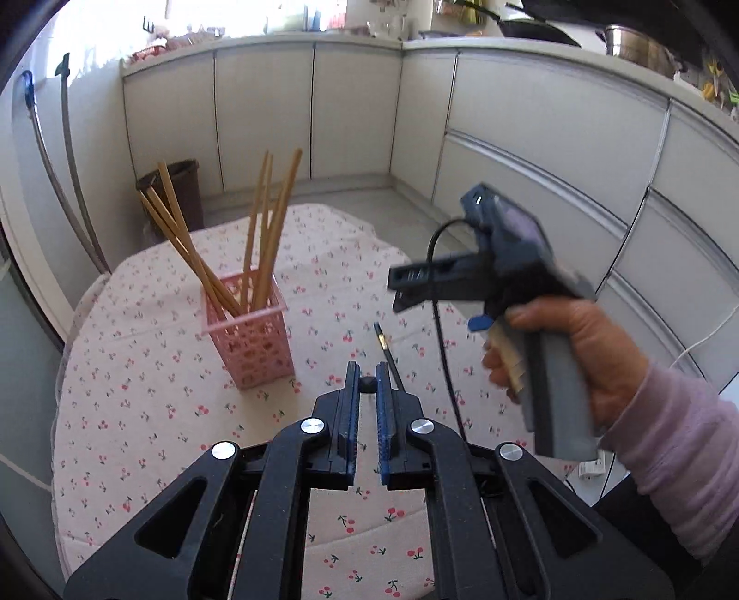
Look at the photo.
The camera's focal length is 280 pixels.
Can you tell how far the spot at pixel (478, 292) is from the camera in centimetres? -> Around 18.4 centimetres.
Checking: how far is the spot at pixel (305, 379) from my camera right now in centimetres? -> Somewhere near 29.6 centimetres.
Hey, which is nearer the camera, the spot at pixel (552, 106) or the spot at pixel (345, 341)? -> The spot at pixel (345, 341) sits closer.
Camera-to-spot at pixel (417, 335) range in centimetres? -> The spot at pixel (417, 335) sits about 35.5 centimetres away.
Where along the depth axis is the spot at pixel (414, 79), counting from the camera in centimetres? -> Roughly 91.6 centimetres.
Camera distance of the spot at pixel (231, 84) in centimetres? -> About 76.0 centimetres.
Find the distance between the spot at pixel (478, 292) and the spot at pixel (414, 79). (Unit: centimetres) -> Approximately 118.5 centimetres.
